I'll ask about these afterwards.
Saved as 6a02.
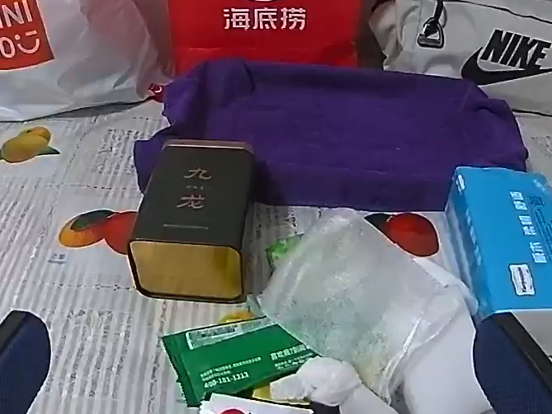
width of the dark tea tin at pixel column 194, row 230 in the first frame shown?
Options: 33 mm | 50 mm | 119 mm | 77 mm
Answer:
77 mm
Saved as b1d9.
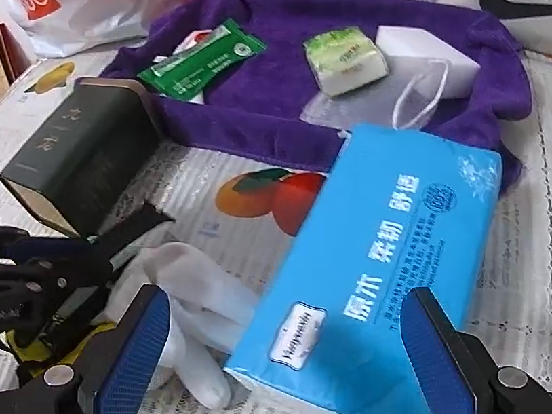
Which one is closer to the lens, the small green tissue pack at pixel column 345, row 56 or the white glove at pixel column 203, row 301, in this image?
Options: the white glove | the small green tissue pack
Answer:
the white glove
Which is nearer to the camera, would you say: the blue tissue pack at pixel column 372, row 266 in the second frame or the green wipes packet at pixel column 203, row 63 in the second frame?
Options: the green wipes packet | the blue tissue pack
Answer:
the blue tissue pack
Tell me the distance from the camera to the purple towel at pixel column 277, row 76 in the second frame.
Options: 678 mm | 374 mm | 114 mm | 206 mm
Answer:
374 mm
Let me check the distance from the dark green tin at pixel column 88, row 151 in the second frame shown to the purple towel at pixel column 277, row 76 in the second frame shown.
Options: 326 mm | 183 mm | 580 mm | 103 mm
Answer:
183 mm
